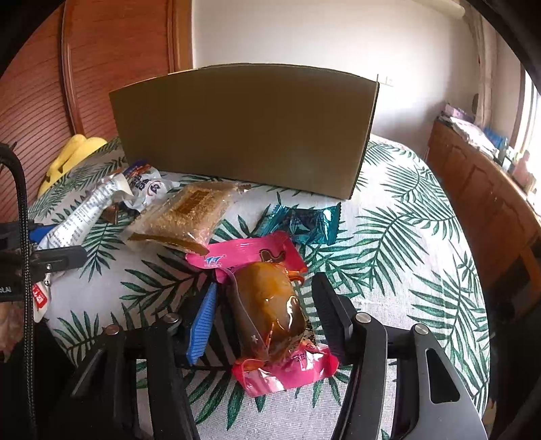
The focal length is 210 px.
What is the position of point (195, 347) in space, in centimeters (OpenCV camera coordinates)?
(-2.7, 4.7, 6.7)

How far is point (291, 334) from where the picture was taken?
0.087 metres

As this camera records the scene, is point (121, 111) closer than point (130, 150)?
Yes

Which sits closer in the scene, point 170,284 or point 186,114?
point 170,284

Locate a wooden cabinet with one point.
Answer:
(480, 203)

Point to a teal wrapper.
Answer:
(314, 223)

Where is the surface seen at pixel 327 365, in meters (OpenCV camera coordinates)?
(0.030, 0.068, 0.081)

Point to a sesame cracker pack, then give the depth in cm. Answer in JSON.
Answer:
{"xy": [186, 213], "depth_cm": 14.6}

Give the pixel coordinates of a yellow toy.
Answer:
(71, 156)

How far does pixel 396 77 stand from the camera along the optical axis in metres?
1.220

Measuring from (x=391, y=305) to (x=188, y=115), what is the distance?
23.9 centimetres

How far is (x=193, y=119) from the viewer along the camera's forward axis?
7.00 inches

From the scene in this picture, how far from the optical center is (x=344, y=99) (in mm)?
132

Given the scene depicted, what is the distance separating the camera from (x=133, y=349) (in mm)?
58

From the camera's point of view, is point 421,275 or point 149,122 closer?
point 421,275

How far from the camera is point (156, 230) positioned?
13.3 centimetres

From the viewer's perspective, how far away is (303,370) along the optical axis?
7.7cm

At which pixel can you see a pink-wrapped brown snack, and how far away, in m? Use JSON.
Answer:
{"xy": [271, 305], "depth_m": 0.095}

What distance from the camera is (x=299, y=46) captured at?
52.39 inches

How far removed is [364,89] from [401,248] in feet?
0.450

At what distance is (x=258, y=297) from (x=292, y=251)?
5.4 centimetres

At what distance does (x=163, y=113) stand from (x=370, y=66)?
1.954 meters
